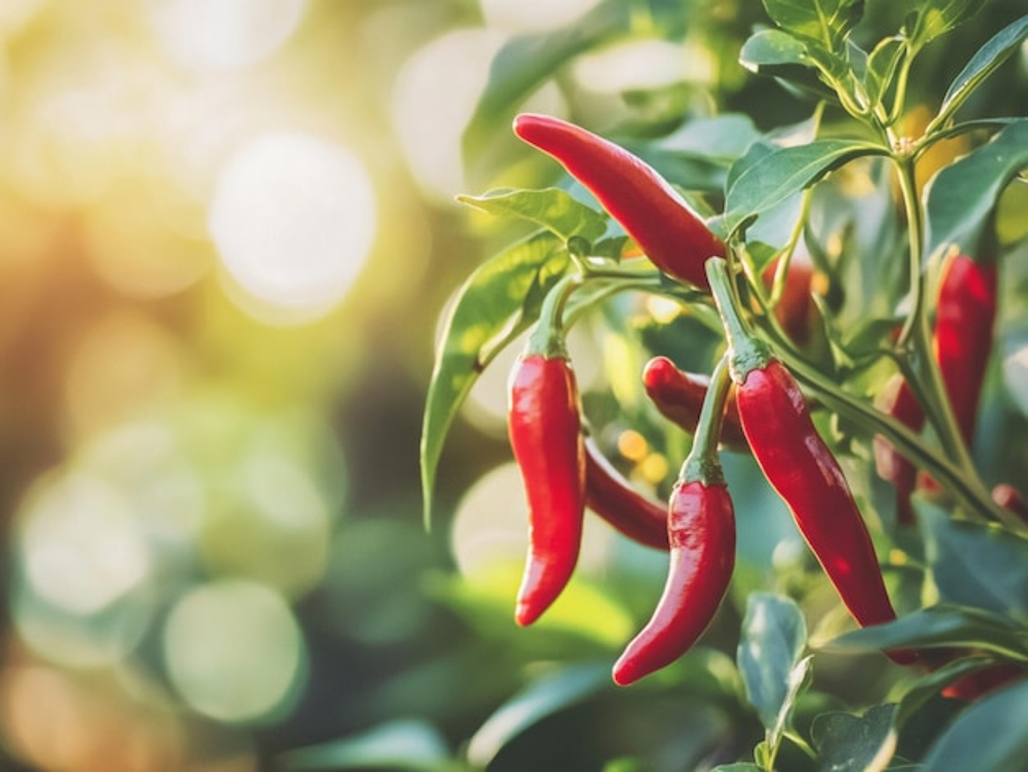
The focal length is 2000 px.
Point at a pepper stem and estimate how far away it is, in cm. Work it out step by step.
Pixel: (708, 432)
Edges: (700, 482), (726, 355)
Apparent size = sqrt((726 - 700)^2 + (482 - 355)^2) = 130 px
Actual size: about 2.6 cm
Depth = focal length * actual size / apparent size = 2000 * 2.6 / 130 = 40.0 cm
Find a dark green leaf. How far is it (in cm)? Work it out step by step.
Pixel: (483, 335)
Edges: (427, 523), (542, 234)
Apparent size = sqrt((542 - 427)^2 + (523 - 234)^2) = 311 px
Actual size: about 6.7 cm
Depth = focal length * actual size / apparent size = 2000 * 6.7 / 311 = 43.1 cm
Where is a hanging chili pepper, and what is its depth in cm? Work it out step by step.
Pixel: (803, 467)
Edges: (708, 263), (899, 661)
Apparent size = sqrt((899 - 708)^2 + (661 - 263)^2) = 441 px
Actual size: about 8.6 cm
Depth = focal length * actual size / apparent size = 2000 * 8.6 / 441 = 39.0 cm
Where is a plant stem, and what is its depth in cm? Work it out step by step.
Pixel: (923, 332)
Edges: (897, 158), (966, 473)
Apparent size = sqrt((966 - 897)^2 + (473 - 158)^2) = 322 px
Actual size: about 7.0 cm
Depth = focal length * actual size / apparent size = 2000 * 7.0 / 322 = 43.5 cm
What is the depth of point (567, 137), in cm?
39.9
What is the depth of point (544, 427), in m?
0.419
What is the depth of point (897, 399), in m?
0.462
